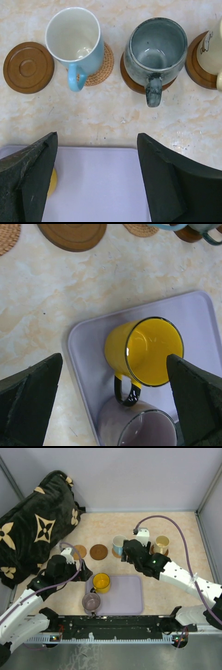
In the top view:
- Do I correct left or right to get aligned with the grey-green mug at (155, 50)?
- Right
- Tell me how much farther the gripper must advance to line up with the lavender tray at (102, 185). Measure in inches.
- 1.2 inches
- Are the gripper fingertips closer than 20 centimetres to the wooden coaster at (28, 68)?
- No
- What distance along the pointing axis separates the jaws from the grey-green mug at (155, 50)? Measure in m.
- 0.218 metres
